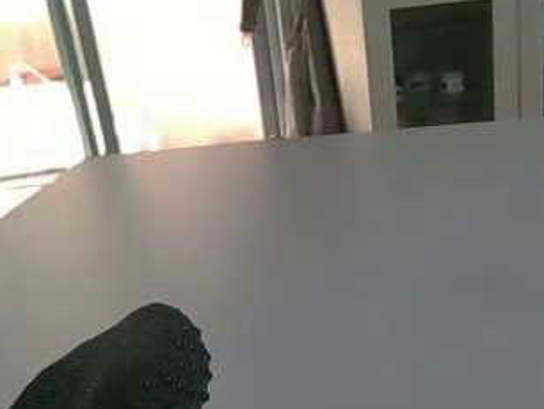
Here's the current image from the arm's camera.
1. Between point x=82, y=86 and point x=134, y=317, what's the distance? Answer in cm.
168.6 centimetres
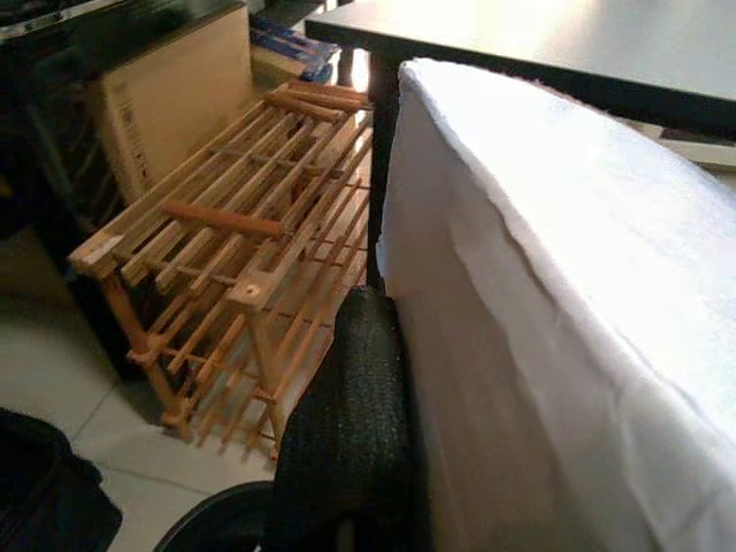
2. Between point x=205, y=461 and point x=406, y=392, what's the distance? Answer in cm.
82.3 centimetres
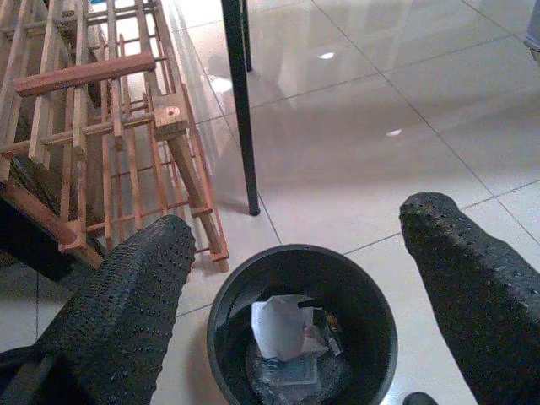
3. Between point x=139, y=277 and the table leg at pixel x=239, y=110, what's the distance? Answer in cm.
49.9 centimetres
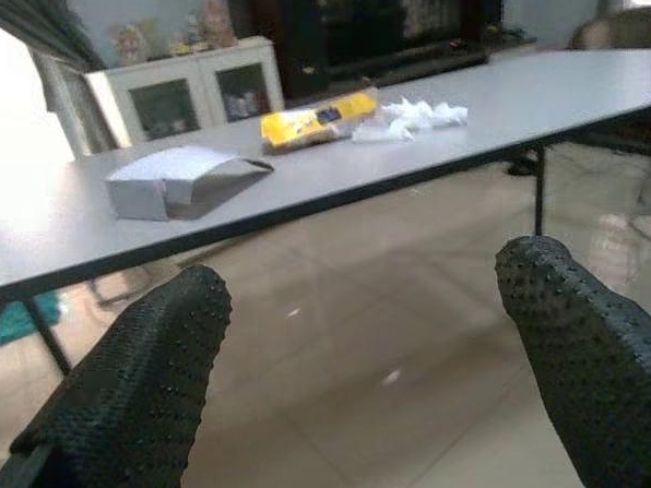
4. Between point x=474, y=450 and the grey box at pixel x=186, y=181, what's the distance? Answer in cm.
80.1 centimetres
